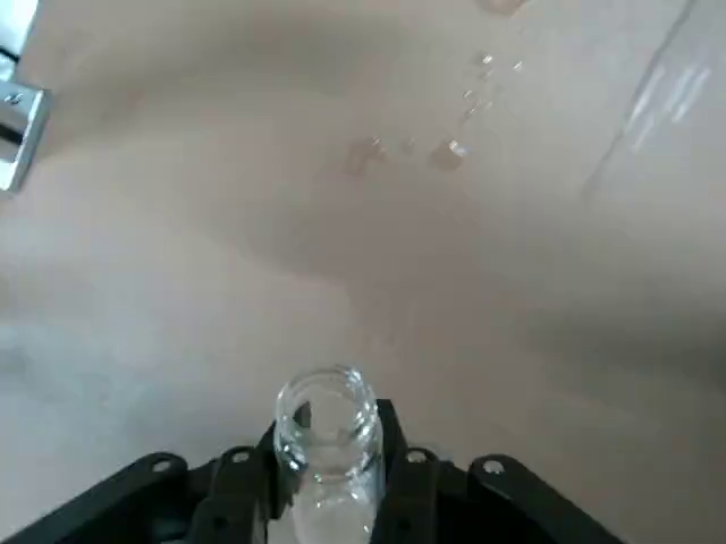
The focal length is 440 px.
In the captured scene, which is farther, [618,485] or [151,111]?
[151,111]

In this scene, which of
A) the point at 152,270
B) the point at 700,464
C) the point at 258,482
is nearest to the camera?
the point at 258,482

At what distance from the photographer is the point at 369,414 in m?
0.128

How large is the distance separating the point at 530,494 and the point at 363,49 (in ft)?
0.987

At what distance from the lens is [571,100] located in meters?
0.285

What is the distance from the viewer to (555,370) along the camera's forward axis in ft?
0.889

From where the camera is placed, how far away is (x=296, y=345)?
11.58 inches

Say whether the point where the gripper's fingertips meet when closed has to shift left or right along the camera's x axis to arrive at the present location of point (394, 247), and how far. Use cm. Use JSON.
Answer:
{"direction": "right", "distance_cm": 2.8}

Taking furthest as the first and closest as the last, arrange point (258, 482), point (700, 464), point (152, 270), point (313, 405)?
point (152, 270) > point (700, 464) > point (313, 405) > point (258, 482)

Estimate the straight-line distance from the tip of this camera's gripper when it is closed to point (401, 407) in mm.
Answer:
133

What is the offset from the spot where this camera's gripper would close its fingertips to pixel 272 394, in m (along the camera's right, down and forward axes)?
(-0.053, 0.027, 0.137)

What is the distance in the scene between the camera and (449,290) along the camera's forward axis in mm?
284

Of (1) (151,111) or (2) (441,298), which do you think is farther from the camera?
(1) (151,111)

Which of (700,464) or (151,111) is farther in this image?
(151,111)

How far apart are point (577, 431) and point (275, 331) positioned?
201 millimetres

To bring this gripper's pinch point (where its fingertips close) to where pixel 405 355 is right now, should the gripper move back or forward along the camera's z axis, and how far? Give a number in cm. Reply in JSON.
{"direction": "forward", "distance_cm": 12.8}

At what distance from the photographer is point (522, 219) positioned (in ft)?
0.926

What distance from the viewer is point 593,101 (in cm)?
28.3

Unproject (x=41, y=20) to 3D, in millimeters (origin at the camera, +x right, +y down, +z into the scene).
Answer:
(-255, -203, 345)

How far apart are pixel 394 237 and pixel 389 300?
4.2cm

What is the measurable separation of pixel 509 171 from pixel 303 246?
0.476 feet

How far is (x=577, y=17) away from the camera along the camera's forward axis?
0.290 meters

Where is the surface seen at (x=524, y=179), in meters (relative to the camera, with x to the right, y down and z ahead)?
(0.103, -0.064, 0.285)

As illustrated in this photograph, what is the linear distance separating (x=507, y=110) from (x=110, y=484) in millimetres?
291

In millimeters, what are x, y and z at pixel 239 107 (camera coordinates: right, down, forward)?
(-90, -124, 316)

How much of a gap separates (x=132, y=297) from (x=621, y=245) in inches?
13.02

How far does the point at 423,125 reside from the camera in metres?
0.297
